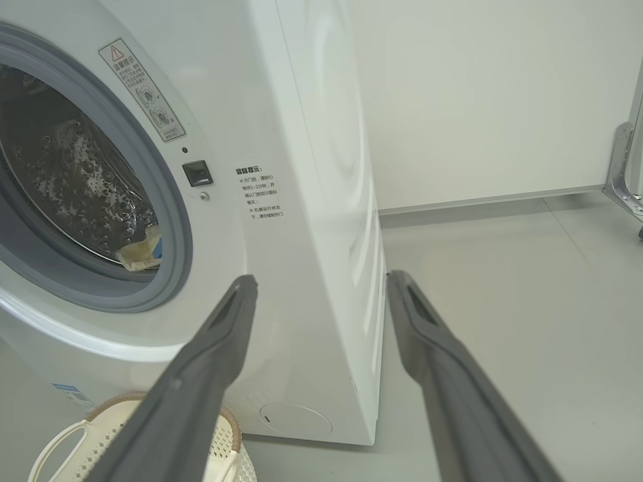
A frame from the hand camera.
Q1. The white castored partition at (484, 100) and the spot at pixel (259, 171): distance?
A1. Around 710 millimeters, point to point.

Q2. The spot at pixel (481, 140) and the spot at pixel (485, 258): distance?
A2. Around 292 millimeters, point to point.

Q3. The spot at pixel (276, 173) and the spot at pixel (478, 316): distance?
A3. Around 588 millimeters, point to point.

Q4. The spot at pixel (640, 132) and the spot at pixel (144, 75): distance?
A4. Around 1030 millimeters, point to point.

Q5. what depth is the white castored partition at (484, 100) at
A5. Roughly 758 millimeters.

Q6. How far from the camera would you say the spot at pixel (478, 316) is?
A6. Somewhere near 677 millimeters.

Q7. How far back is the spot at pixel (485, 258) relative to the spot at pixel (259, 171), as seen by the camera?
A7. Just about 564 millimeters.

